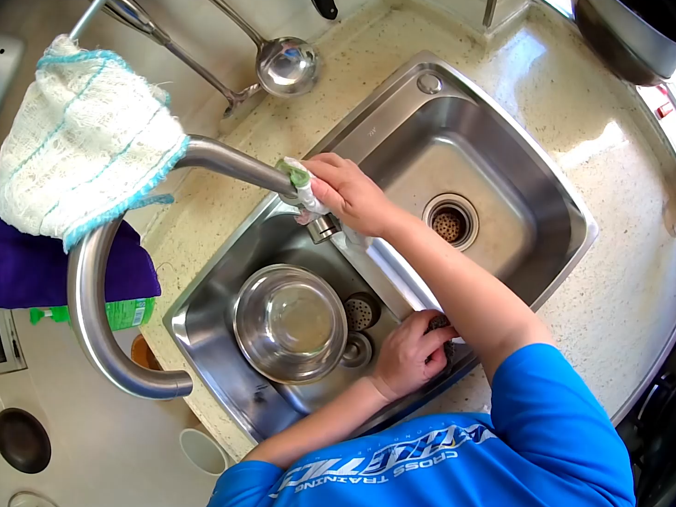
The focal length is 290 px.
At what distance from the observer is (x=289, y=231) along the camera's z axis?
0.540m

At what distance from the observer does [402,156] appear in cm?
48.9

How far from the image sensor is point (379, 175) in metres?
0.501

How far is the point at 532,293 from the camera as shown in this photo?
0.401m

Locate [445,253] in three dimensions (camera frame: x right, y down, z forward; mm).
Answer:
(115, 0, 290)

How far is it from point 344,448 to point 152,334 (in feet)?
1.503

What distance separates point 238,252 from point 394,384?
391 mm

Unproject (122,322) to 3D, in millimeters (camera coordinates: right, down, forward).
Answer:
(-388, 125, 397)

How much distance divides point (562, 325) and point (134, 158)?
502mm

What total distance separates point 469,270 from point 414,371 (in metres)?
0.138

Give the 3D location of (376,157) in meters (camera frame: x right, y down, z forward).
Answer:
(0.071, -0.173, 0.493)

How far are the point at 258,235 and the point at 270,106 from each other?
9.77 inches

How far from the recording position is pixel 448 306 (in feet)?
0.965

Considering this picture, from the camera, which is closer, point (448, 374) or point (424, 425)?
point (424, 425)

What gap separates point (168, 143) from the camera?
0.111m

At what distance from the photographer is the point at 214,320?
1.813 feet

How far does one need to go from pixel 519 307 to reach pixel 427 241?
12.6 cm

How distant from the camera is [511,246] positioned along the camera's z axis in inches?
17.68

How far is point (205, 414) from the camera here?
45.3cm
